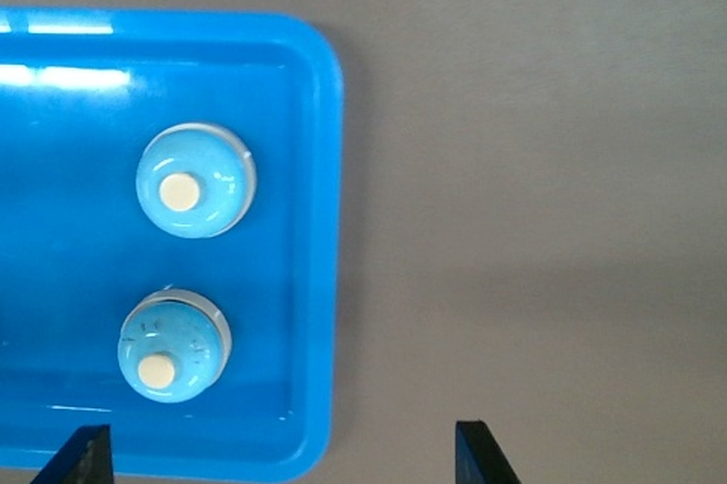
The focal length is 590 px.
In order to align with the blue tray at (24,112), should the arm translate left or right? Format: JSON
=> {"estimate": "left"}
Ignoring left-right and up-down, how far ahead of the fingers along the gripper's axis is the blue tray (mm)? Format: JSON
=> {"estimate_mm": 180}
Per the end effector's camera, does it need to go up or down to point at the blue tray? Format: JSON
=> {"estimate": "up"}
